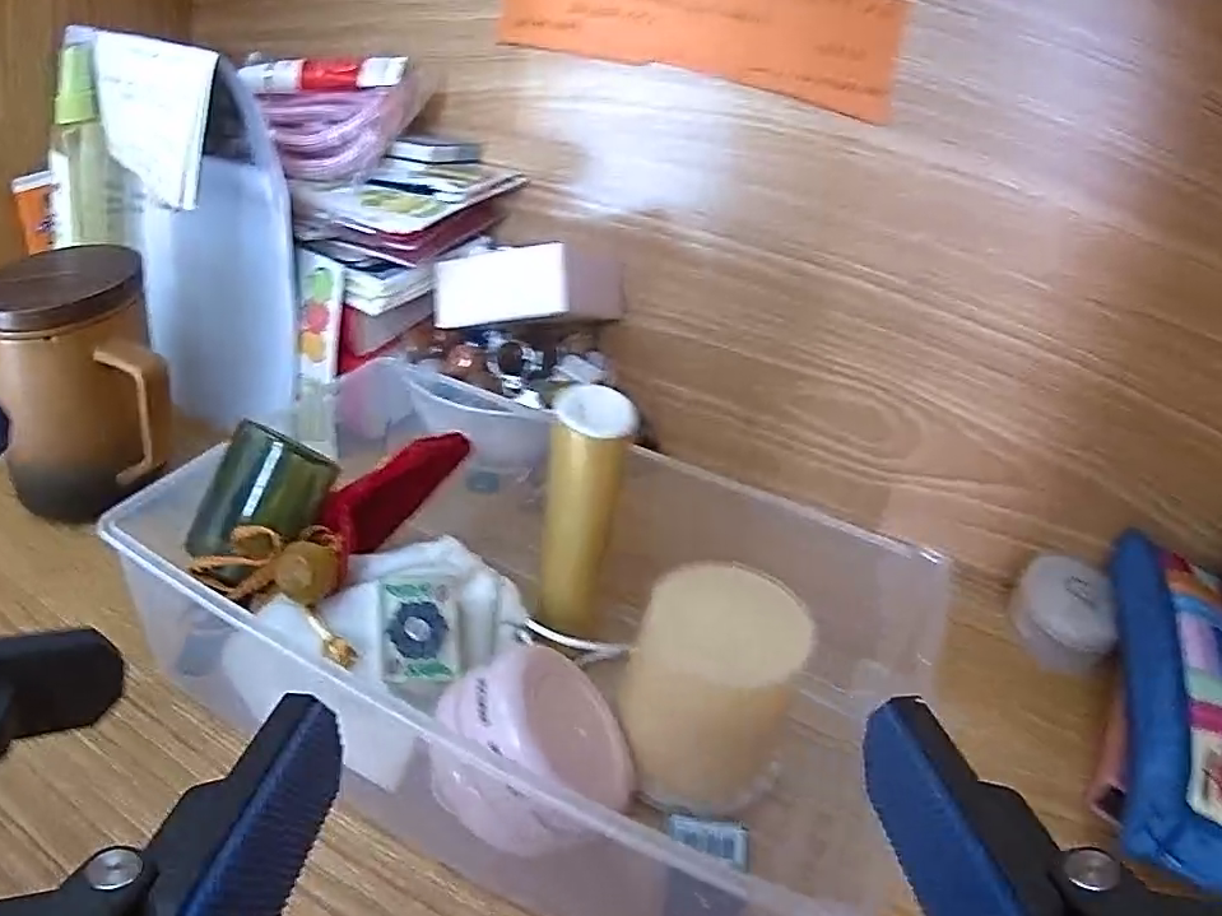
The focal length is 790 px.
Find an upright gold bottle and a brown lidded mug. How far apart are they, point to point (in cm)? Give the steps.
Upright gold bottle: at (582, 505), depth ≈ 26.4 cm
Brown lidded mug: at (70, 371), depth ≈ 28.3 cm
Gap across the image ≈ 23.1 cm
Depth gap = 28.3 − 26.4 = 1.9 cm
Straight-line distance = √(gap across the image² + depth gap²) = √(23.1² + 1.9²) = 23.2 cm
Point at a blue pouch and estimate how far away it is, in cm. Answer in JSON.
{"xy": [1204, 717], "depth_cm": 23.3}
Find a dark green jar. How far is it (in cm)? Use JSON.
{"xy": [261, 486], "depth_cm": 25.2}
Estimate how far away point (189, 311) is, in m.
0.390
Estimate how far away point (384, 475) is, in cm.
28.2
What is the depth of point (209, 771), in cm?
24.0
